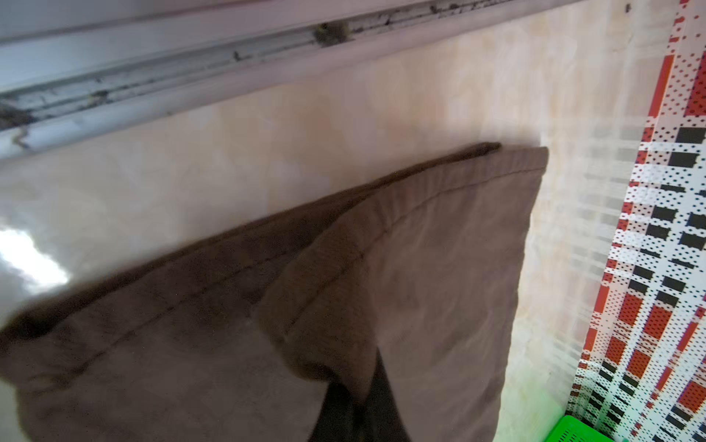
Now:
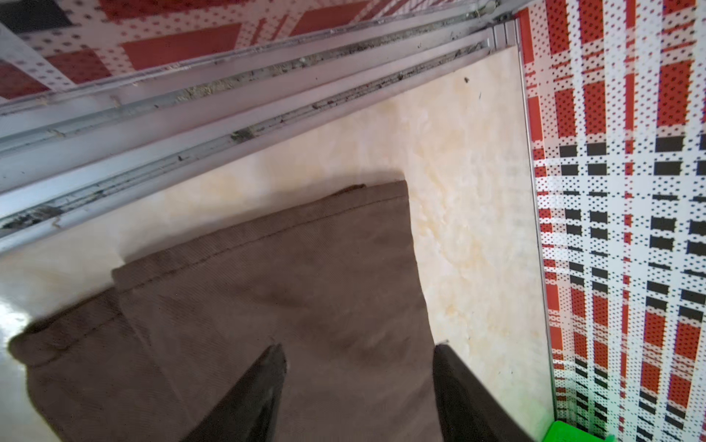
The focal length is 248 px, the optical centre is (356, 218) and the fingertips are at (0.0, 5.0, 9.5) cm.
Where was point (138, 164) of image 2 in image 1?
[168, 49]
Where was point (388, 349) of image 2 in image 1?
[476, 351]
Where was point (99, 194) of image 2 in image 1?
[102, 98]
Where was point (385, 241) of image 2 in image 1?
[505, 225]
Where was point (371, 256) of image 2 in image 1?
[489, 242]
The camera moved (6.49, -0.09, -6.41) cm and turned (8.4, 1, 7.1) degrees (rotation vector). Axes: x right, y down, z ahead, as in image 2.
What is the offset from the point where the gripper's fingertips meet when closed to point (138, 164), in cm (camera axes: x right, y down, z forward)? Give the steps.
Match in image 1: (168, 49)
Lens distortion: small
With the camera's turn undone = (168, 49) rotated by (-8.4, -1, -7.1) degrees = (160, 118)
Parallax in y = 118 - 164 = -46 px
Pixels from centre = 118 - 218 = -100 px
Depth = (focal length * move down - pixels from centre * move ahead) / parallax = (248 * (-0.09) - (-100) * (-6.41)) / (-46) = (-22.32 - 641) / (-46) = -663.32 / (-46) = 14.4 cm
Right of the camera = (x - centre x) * depth / focal length = (138 - 356) * 14.4 / 248 = -12.7 cm
Down from the camera = (y - centre y) * depth / focal length = (164 - 218) * 14.4 / 248 = -3.1 cm
Offset = (right, down, depth) - fingertips = (-12.7, -3.1, 14.4) - (0.0, 5.0, 9.5) = (-12.7, -8.1, 4.9) cm
Between the fingers? no
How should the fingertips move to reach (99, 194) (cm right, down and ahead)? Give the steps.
Match in image 1: (102, 98)
Lens distortion: small, but non-square pixels can throw off triangulation
Depth by eye: about 14.5 cm
Right of the camera = (x - centre x) * depth / focal length = (99 - 356) * 14.5 / 248 = -15.0 cm
Down from the camera = (y - centre y) * depth / focal length = (194 - 218) * 14.5 / 248 = -1.4 cm
Offset = (right, down, depth) - fingertips = (-15.0, -1.4, 14.5) - (0.0, 5.0, 9.5) = (-15.0, -6.4, 5.0) cm
Between the fingers? no
